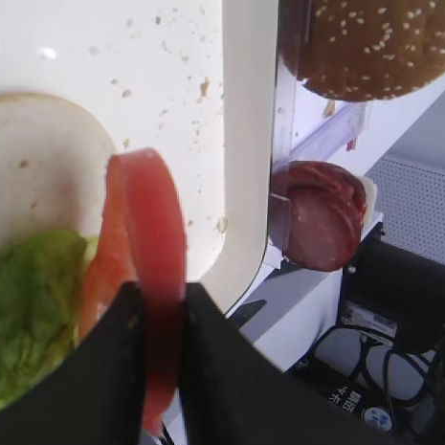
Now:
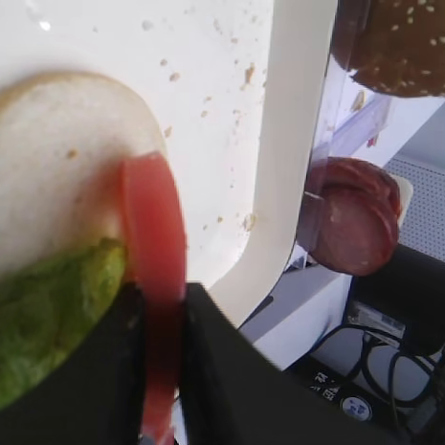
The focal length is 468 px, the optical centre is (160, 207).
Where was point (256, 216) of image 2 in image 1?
[228, 219]
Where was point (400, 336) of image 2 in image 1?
[393, 335]
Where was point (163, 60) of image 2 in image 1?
[113, 79]
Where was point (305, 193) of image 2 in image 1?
[271, 195]
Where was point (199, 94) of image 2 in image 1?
[154, 107]
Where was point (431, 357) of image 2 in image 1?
[424, 356]
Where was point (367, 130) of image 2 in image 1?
[343, 134]
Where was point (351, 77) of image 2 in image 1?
[303, 85]
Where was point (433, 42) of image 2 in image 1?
[367, 50]
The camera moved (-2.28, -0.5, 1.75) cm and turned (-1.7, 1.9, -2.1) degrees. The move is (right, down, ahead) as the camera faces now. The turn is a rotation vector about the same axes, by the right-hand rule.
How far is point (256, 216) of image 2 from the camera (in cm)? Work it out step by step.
Match in image 1: (228, 219)
Lens distortion: small
Without the rotation = (228, 219) rotated by (1.7, -1.9, 2.1) degrees = (212, 207)
Shift in x = 212 - 256 = -44 px
Pixels from centre = 212 - 160 = 52 px
Depth = (focal length * move right - pixels from centre * move ahead) / shift = (468 * (-2.28) - 52 * 1.75) / (-44) = (-1067.04 - 91) / (-44) = -1158.04 / (-44) = 26.3 cm
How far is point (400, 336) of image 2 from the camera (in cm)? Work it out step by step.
Match in image 1: (393, 335)
Lens distortion: small
Without the rotation = (393, 335) rotated by (1.7, -1.9, 2.1) degrees = (368, 326)
Shift in x = 368 - 400 = -32 px
Pixels from centre = 368 - 160 = 208 px
Depth = (focal length * move right - pixels from centre * move ahead) / shift = (468 * (-2.28) - 208 * 1.75) / (-32) = (-1067.04 - 364) / (-32) = -1431.04 / (-32) = 44.7 cm
